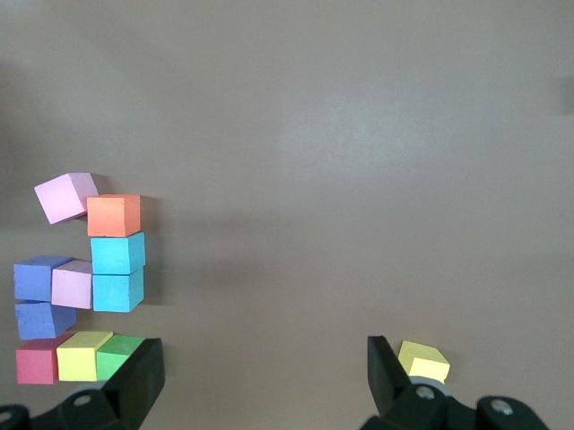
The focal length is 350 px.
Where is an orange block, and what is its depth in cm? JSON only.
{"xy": [114, 214], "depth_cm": 54.0}
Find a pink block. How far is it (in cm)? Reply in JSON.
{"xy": [63, 196], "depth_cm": 53.0}
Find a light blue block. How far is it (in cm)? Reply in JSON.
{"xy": [117, 255], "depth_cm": 55.1}
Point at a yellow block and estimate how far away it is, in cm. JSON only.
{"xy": [76, 353], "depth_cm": 57.1}
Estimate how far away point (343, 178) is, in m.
0.587
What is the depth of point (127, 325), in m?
0.627
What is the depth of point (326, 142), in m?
0.580
